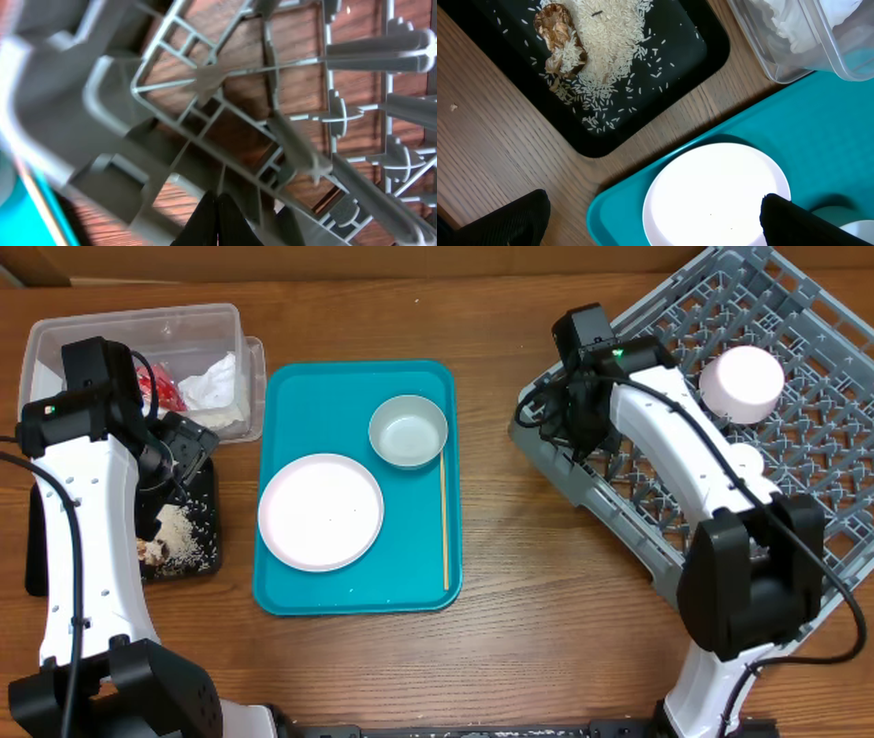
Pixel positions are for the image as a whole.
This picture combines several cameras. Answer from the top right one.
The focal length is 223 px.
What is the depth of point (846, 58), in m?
0.24
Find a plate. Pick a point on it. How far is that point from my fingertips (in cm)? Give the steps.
Where the fingertips would meet: at (654, 202), depth ≈ 9.5 cm
Plate: at (710, 194), depth ≈ 28.9 cm
Ahead = object depth − fingertip depth = 28.9 − 9.5 = 19.4 cm
Right of the fingertips ≈ 7.1 cm
Down from the fingertips ≈ 5.9 cm
Straight-line distance = √(ahead² + right² + down²) = √(19.4² + 7.1² + 5.9²) = 21.5 cm
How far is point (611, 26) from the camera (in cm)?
23.0
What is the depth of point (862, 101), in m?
0.27
